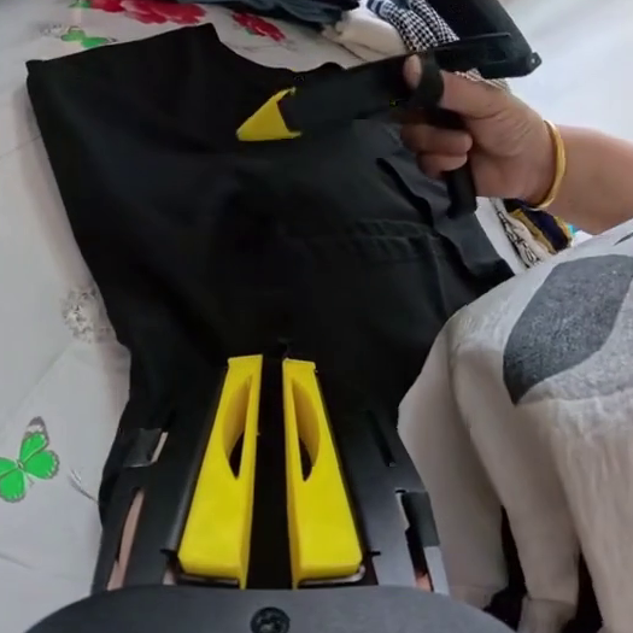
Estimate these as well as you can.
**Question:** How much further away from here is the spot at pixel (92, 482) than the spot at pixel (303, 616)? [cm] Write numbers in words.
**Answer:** eleven centimetres

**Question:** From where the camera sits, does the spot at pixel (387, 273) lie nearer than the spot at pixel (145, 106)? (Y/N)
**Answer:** N

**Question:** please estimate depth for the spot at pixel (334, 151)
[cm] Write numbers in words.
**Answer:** forty-one centimetres

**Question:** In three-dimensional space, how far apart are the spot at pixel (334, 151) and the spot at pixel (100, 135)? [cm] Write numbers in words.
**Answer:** twenty-eight centimetres

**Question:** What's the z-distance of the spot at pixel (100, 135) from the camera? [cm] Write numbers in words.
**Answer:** twenty-two centimetres

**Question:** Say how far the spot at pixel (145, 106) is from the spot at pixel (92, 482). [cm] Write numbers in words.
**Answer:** thirty centimetres

